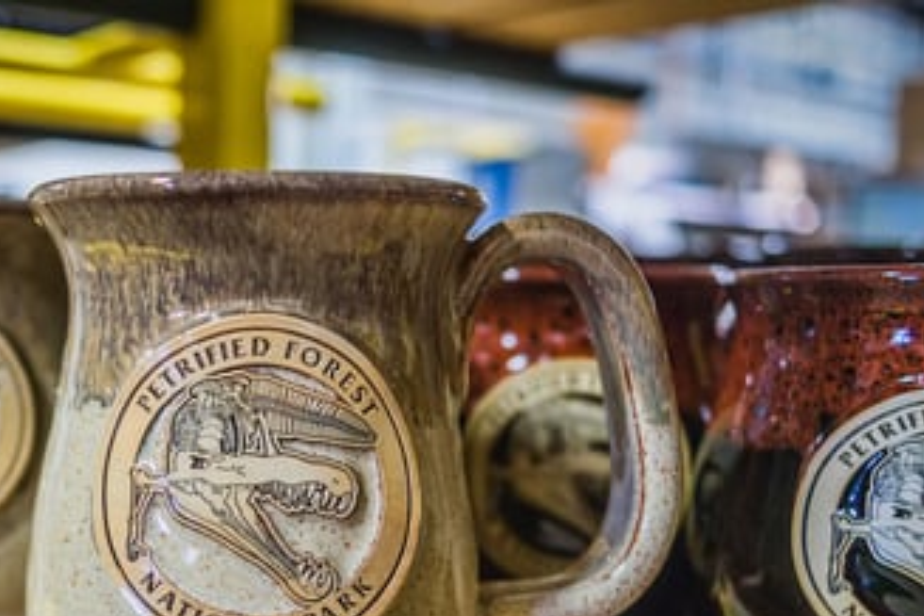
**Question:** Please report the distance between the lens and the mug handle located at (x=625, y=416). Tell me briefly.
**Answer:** 427 mm, roughly.

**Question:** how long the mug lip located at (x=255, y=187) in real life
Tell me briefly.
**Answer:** I'd guess 86 mm.

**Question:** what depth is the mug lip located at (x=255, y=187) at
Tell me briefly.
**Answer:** Somewhere near 399 mm.

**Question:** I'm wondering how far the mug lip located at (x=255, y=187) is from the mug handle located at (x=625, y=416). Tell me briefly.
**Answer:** It comes to 92 mm.

